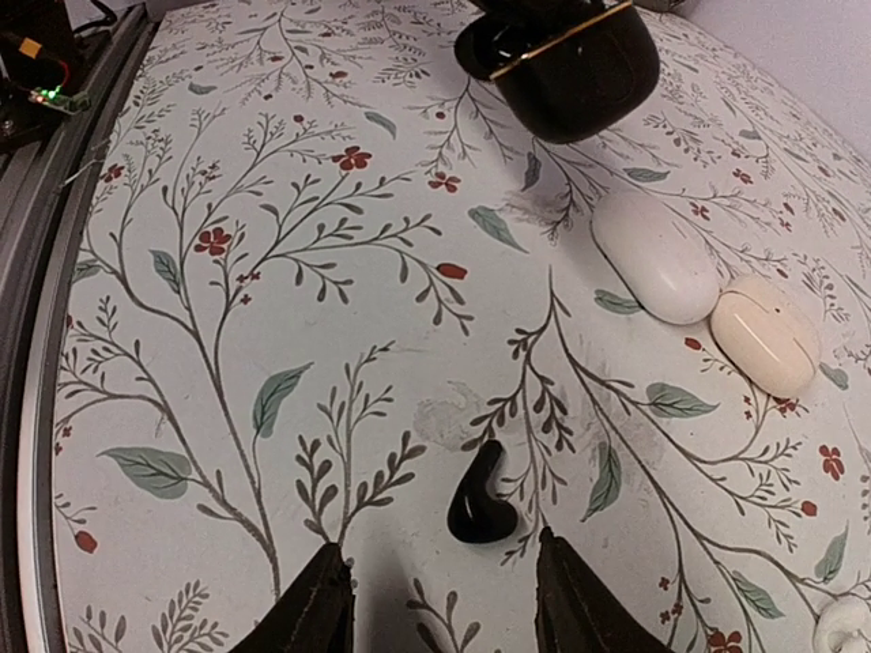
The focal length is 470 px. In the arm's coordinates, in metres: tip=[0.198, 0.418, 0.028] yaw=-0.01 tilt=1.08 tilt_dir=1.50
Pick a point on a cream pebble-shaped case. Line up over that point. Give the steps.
Cream pebble-shaped case: pixel (764, 332)
Spot straight below the gripper: (434, 571)
Offset right in the image: about 0.123 m
Offset up in the image: about 0.068 m
Image right, in the arm's axes = (cos(yaw), sin(yaw)) = (cos(-0.01), sin(-0.01)) = (1.000, -0.010)
Image up, in the arm's axes = (-sin(yaw), cos(yaw)) = (0.010, 1.000)
Move = offset right * image right + offset up * image up = 0.123 * (1.000, -0.010) + 0.068 * (0.010, 1.000) = (0.124, 0.067) m
Goal = tip + move = (0.198, 0.418) + (0.124, 0.067) = (0.322, 0.485) m
Length of the move = sqrt(0.124^2 + 0.067^2) = 0.141 m
Lined up already (within 0.02 m)? 0.141 >= 0.02, so no
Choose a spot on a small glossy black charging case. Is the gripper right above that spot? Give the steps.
Small glossy black charging case: pixel (573, 82)
Spot straight below the gripper: (434, 571)
Offset right in the image: about 0.031 m
Offset up in the image: about 0.104 m
Image right, in the arm's axes = (cos(yaw), sin(yaw)) = (cos(-0.01), sin(-0.01)) = (1.000, -0.010)
Image up, in the arm's axes = (-sin(yaw), cos(yaw)) = (0.010, 1.000)
Move = offset right * image right + offset up * image up = 0.031 * (1.000, -0.010) + 0.104 * (0.010, 1.000) = (0.032, 0.104) m
Goal = tip + move = (0.198, 0.418) + (0.032, 0.104) = (0.230, 0.522) m
Length of the move = sqrt(0.032^2 + 0.104^2) = 0.109 m
Lined up (within 0.02 m)? 0.109 >= 0.02, so no
